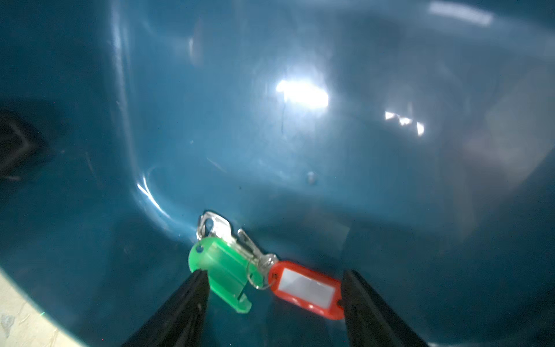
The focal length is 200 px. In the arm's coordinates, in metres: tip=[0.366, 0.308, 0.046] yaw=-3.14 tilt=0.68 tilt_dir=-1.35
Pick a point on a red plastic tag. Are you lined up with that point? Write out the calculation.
Red plastic tag: at (307, 288)
Spot straight below the gripper: (279, 273)
Gap right in the image ≈ 0.015 m
Gap up in the image ≈ -0.006 m
Image right, in the arm's axes = (cos(yaw), sin(yaw)) = (cos(-3.14), sin(-3.14)) = (-1.000, -0.002)
Image up, in the arm's axes = (-sin(yaw), cos(yaw)) = (0.002, -1.000)
Move = gap right · image right + gap up · image up = 0.015 · (-1.000, -0.002) + (-0.006) · (0.002, -1.000) = (-0.015, 0.006) m
Target = tip + move = (0.366, 0.308) + (-0.015, 0.006) = (0.351, 0.314) m
Distance to move = √((-0.015)² + 0.006²) = 0.016 m
Lined up (within 0.02 m)? 0.016 < 0.02, so yes
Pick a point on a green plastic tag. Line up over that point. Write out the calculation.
Green plastic tag: at (218, 268)
Spot straight below the gripper: (279, 273)
Gap right in the image ≈ -0.032 m
Gap up in the image ≈ 0.004 m
Image right, in the arm's axes = (cos(yaw), sin(yaw)) = (cos(-3.14), sin(-3.14)) = (-1.000, -0.002)
Image up, in the arm's axes = (-sin(yaw), cos(yaw)) = (0.002, -1.000)
Move = gap right · image right + gap up · image up = -0.032 · (-1.000, -0.002) + 0.004 · (0.002, -1.000) = (0.032, -0.004) m
Target = tip + move = (0.366, 0.308) + (0.032, -0.004) = (0.398, 0.304) m
Distance to move = √(0.032² + (-0.004)²) = 0.032 m
Lined up to begin with (within 0.02 m)? 0.032 ≥ 0.02, so no
